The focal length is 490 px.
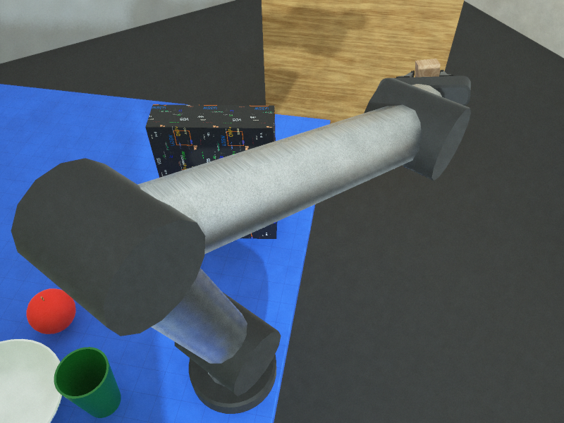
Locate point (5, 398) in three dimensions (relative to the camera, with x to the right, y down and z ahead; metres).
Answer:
(-0.415, 0.281, 0.739)

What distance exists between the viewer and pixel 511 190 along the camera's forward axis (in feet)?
7.04

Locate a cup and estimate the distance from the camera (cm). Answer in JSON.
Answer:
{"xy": [85, 378], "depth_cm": 71.9}

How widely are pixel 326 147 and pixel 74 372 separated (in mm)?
487

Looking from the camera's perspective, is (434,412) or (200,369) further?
(434,412)

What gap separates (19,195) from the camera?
101.9 centimetres

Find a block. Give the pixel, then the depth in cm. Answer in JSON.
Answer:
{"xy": [427, 68], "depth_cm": 83.9}

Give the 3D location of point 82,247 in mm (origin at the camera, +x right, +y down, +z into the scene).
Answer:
(-138, 25, 341)

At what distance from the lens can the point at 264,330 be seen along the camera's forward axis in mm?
651

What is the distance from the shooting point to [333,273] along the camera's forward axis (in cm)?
187.3

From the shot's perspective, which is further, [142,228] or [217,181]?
[217,181]

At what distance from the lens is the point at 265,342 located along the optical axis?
65.0cm

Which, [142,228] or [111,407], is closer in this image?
[142,228]

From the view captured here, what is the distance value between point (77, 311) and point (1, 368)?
0.444ft

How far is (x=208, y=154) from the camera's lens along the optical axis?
77.6 centimetres

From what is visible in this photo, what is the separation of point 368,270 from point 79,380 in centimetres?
132.7

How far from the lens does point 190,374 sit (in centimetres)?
73.0

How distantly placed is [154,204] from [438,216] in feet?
6.06

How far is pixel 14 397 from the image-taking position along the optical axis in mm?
740
